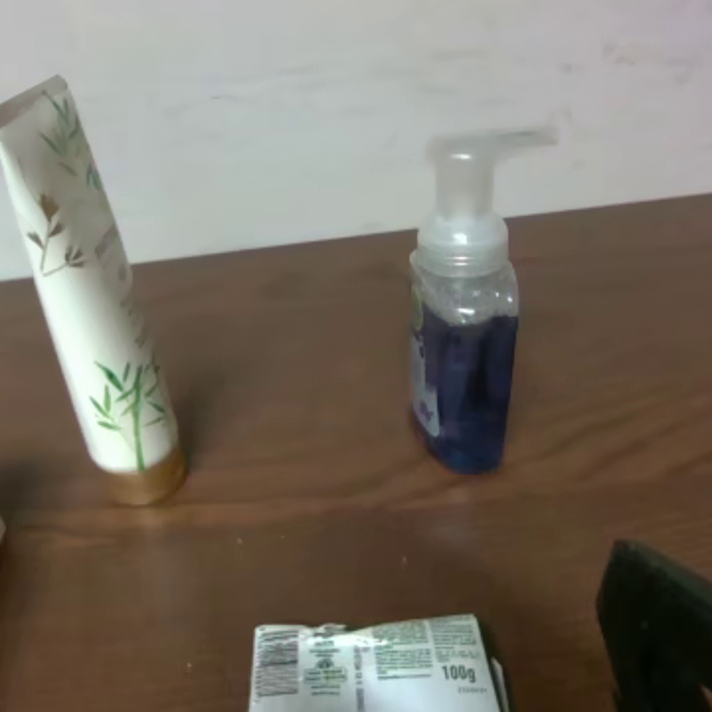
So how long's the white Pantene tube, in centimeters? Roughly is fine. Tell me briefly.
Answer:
21 cm.
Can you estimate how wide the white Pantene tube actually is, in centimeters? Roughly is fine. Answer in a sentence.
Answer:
I'd estimate 4 cm.
